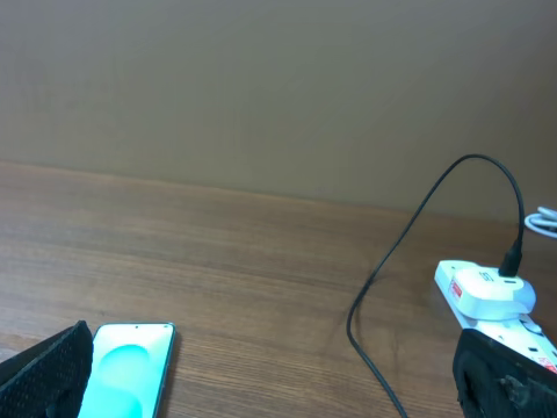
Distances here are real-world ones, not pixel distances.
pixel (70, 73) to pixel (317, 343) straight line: 56.9 centimetres.
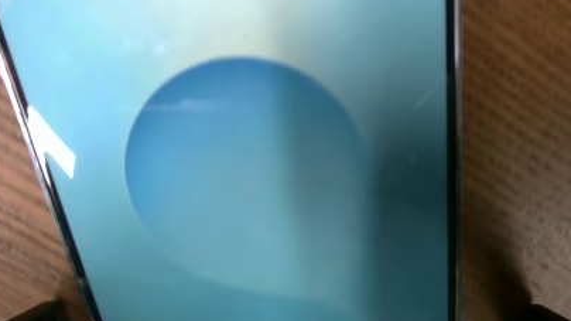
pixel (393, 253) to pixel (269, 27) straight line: 4.8 centimetres.
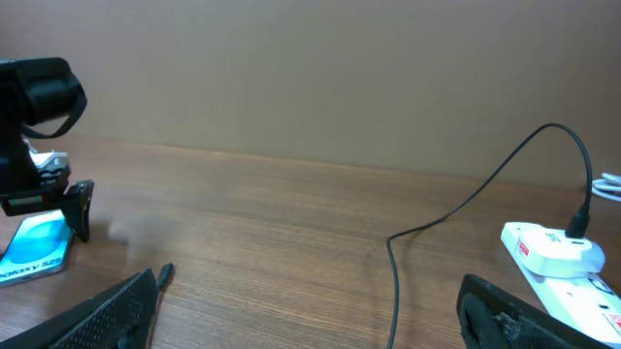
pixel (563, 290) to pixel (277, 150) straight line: 51.0 centimetres.
